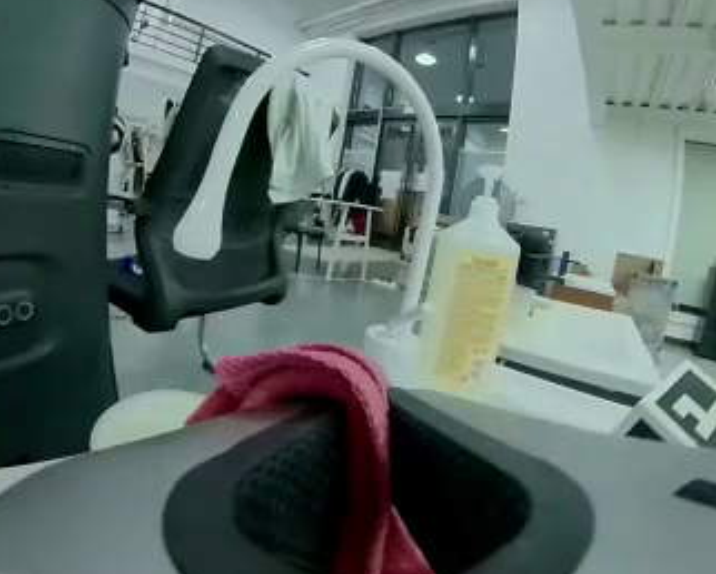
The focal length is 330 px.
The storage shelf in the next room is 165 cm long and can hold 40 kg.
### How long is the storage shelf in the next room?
The storage shelf in the next room is 165 cm long.

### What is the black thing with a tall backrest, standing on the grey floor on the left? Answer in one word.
Chair

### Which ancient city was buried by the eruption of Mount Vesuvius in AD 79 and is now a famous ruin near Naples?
Pompeii was buried by the eruption of Mount Vesuvius in AD 79.

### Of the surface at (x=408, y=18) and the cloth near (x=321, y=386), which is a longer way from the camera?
surface at (x=408, y=18)

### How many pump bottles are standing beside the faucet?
There is one pump bottle beside the faucet.

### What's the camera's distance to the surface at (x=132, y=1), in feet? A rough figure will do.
1

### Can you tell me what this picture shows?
A gripper holds a pinkish-red cloth near a white curved faucet and a pump bottle of yellow liquid, with a black office chair and a bright workspace behind them.

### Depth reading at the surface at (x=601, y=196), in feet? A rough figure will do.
12

